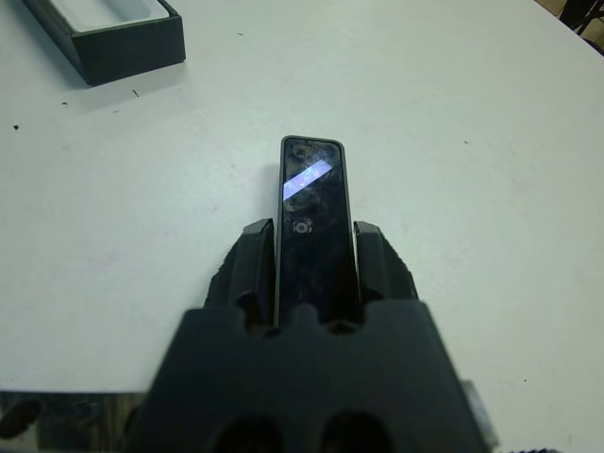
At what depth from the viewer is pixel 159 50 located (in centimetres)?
15.1

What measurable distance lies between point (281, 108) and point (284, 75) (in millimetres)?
30

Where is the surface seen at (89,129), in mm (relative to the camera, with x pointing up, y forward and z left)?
(55, 134, 107)

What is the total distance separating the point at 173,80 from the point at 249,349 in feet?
0.546

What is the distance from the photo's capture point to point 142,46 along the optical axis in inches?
5.68

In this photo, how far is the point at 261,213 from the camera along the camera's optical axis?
134mm

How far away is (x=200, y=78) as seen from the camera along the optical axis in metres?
0.163

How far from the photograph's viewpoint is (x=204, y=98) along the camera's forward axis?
157 millimetres

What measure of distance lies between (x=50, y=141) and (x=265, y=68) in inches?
4.89

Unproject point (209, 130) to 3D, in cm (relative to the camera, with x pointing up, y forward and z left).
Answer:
(5.9, 14.9, 5.5)

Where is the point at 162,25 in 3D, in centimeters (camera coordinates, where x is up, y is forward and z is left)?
(11.2, 14.3, 7.7)

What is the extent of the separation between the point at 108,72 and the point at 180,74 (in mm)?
36

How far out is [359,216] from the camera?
0.486 ft

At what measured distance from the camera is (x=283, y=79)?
0.179m

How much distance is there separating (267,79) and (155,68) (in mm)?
64

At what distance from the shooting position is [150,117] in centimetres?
14.4

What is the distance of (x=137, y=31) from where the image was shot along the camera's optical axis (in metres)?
0.137

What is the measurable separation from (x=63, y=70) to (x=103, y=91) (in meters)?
0.027
